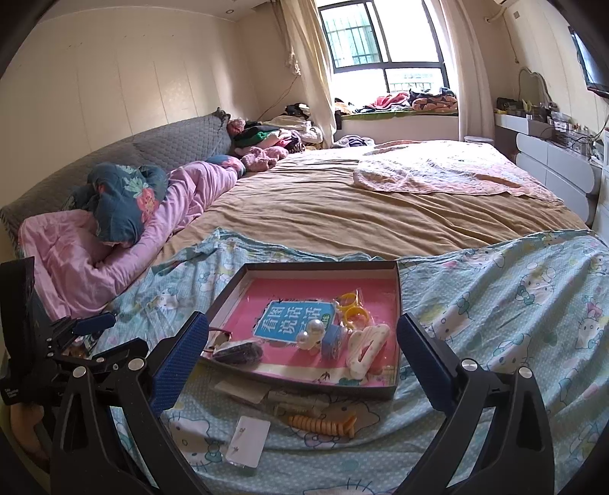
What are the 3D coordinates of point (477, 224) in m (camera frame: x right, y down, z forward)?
(0.427, -0.063, 0.448)

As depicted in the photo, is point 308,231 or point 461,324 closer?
point 461,324

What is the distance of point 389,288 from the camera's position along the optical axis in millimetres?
372

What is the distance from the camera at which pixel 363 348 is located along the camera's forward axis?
0.858ft

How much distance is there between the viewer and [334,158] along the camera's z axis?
1338 mm

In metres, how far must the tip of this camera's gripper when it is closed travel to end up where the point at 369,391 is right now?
0.157

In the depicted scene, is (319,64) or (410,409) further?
(319,64)

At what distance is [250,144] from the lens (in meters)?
1.992

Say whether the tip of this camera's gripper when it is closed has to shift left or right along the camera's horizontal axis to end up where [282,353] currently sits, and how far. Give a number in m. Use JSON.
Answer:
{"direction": "left", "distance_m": 0.028}

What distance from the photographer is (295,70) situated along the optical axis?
215.6 cm

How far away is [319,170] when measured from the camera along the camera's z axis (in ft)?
3.779

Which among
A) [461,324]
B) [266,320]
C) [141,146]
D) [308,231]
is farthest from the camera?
[141,146]

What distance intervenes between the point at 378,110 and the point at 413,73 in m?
0.965

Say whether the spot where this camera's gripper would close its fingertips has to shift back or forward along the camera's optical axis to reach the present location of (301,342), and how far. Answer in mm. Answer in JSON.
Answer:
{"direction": "forward", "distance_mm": 164}

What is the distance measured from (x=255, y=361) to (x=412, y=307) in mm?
246

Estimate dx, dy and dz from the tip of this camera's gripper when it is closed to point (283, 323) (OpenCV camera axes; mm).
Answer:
(-30, 79, 230)

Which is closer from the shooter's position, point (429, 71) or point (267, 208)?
point (267, 208)

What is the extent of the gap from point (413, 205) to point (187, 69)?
245.9cm

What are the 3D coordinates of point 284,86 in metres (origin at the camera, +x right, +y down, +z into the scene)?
(-0.217, -2.038, 2.381)

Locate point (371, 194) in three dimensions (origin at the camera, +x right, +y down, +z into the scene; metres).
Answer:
(0.229, -0.186, 0.729)

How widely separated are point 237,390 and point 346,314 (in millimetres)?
187

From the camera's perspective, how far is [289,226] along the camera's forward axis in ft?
2.217

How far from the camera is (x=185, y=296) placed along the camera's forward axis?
493 millimetres

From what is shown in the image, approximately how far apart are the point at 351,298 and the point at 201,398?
278 millimetres

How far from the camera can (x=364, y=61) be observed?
2.420 meters

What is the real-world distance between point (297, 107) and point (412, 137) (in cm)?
139.1

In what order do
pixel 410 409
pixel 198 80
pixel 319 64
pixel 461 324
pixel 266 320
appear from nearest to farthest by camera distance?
pixel 410 409, pixel 461 324, pixel 266 320, pixel 198 80, pixel 319 64
